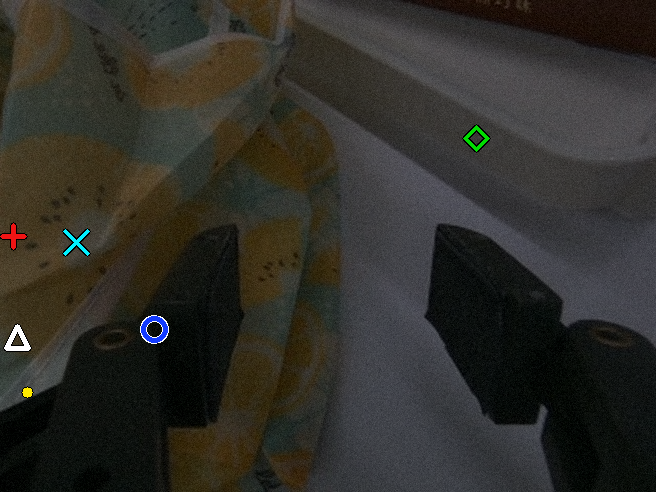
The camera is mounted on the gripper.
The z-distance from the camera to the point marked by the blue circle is 6.9 cm.
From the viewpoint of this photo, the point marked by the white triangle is 8.0 cm away.
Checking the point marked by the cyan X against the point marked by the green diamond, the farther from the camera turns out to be the point marked by the green diamond.
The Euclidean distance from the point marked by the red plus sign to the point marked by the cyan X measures 1.1 cm.
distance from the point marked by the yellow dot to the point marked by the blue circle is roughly 2.8 cm
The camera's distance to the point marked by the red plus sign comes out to 8.0 cm.
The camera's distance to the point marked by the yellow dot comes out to 7.4 cm.
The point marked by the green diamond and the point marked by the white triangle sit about 14.1 cm from each other.
